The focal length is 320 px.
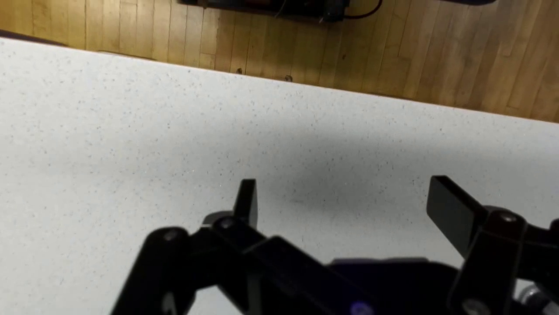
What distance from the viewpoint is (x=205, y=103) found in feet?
1.32

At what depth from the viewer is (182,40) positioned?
118.4cm

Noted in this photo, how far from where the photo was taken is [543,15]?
1.27 m

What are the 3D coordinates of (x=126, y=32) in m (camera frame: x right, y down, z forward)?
(-0.569, -0.443, 1.163)

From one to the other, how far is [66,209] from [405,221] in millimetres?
475

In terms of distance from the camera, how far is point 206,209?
17.42 inches

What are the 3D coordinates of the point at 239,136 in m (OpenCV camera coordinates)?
(-0.056, -0.023, 0.419)

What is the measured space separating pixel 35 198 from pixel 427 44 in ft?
4.35

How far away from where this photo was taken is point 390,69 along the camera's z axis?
1.28 meters

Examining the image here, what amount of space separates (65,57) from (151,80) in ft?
0.33

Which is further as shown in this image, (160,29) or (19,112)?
(160,29)

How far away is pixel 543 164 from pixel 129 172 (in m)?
0.58

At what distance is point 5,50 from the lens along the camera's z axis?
36.9cm

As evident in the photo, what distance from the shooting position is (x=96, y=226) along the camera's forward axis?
1.431 ft

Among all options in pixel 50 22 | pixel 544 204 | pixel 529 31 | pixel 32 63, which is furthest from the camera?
pixel 529 31

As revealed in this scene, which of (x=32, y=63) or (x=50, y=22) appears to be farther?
(x=50, y=22)

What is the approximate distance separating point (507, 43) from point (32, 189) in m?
1.59

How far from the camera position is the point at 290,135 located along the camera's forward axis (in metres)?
0.42

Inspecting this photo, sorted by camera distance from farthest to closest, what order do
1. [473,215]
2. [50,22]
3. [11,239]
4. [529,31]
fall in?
[529,31] → [50,22] → [11,239] → [473,215]

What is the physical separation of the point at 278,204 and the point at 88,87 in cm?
28.3

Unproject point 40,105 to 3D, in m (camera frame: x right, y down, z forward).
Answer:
(-0.295, -0.059, 0.389)

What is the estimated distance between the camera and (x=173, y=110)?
0.40 m

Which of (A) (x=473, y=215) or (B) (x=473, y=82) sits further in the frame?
(B) (x=473, y=82)
